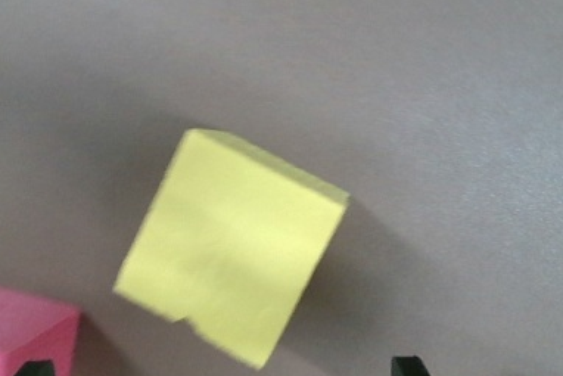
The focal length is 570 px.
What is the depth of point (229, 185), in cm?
18.6
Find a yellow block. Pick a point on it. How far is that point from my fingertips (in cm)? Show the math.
Where the fingertips would meet: pixel (225, 366), depth ~ 16.4 cm
Yellow block: pixel (238, 229), depth ~ 18.5 cm
Ahead = object depth - fingertip depth = 18.5 - 16.4 = 2.1 cm
Right of the fingertips ~ 0.3 cm
Down from the fingertips ~ -3.7 cm
Distance = sqrt(ahead**2 + right**2 + down**2) = sqrt(2.1**2 + 0.3**2 + (-3.7)**2) = 4.3 cm
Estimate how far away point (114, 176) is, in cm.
25.6
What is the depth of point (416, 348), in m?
0.236
